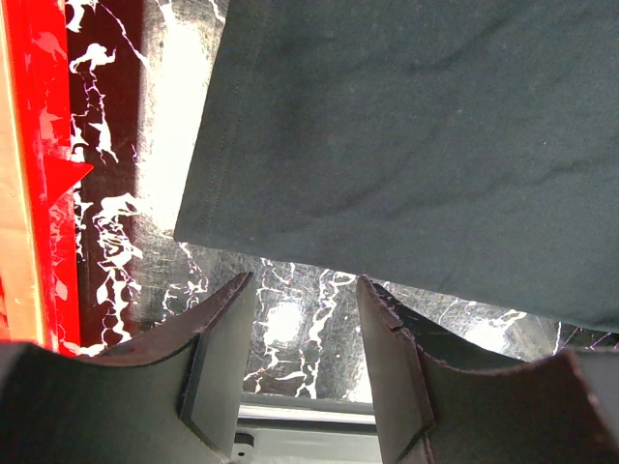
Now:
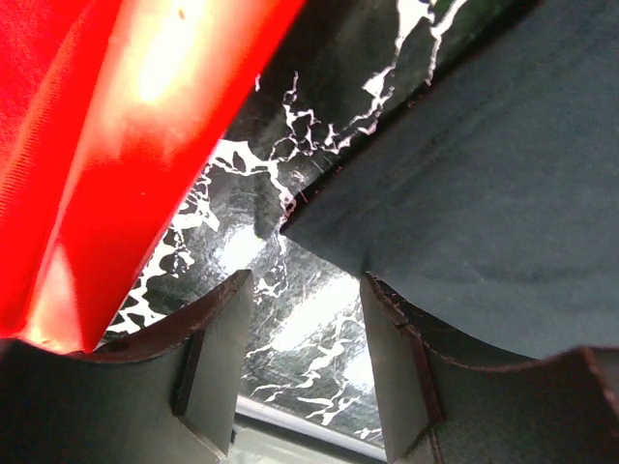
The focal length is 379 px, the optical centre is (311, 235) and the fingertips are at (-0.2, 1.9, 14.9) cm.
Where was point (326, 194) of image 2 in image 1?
[185, 205]
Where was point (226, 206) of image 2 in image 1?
[139, 237]
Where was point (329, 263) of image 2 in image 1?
[220, 250]
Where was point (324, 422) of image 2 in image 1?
[312, 397]
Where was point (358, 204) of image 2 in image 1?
[207, 203]
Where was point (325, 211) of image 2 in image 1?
[190, 215]
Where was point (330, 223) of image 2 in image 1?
[196, 220]
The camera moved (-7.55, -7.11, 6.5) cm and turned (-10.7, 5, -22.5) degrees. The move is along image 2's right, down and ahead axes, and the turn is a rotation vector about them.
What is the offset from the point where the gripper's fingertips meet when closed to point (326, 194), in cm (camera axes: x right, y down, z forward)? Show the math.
Match in image 1: (185, 205)
Lens distortion: small
Corrected for the turn = (185, 205) rotated by (10.7, -5, 22.5) degrees = (179, 74)
Parallax in x = 179 - 326 = -147 px
Pixels from centre = 179 - 311 = -132 px
Depth = (focal length * move right - pixels from centre * move ahead) / parallax = (379 * (-7.55) - (-132) * 6.5) / (-147) = (-2861.45 - (-858)) / (-147) = -2003.45 / (-147) = 13.6 cm
Right of the camera = (x - centre x) * depth / focal length = (326 - 311) * 13.6 / 379 = 0.5 cm
Down from the camera = (y - centre y) * depth / focal length = (194 - 235) * 13.6 / 379 = -1.5 cm
Offset = (right, down, depth) - fingertips = (0.5, -1.5, 13.6) - (-0.2, 1.9, 14.9) = (0.7, -3.4, -1.3) cm
Is that point where the fingertips would close? no
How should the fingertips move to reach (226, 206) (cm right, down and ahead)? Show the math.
Match in image 1: (139, 237)
Lens distortion: small
Corrected for the turn = (139, 237) rotated by (10.7, -5, 22.5) degrees = (119, 87)
Parallax in y = 87 - 206 = -119 px
Pixels from centre = 87 - 235 = -148 px
Depth = (focal length * move down - pixels from centre * move ahead) / parallax = (379 * (-7.11) - (-148) * 6.5) / (-119) = (-2694.69 - (-962)) / (-119) = -1732.69 / (-119) = 14.6 cm
Right of the camera = (x - centre x) * depth / focal length = (226 - 311) * 14.6 / 379 = -3.3 cm
Down from the camera = (y - centre y) * depth / focal length = (206 - 235) * 14.6 / 379 = -1.1 cm
Offset = (right, down, depth) - fingertips = (-3.3, -1.1, 14.6) - (-0.2, 1.9, 14.9) = (-3.1, -3.0, -0.3) cm
Is that point where the fingertips would close? no
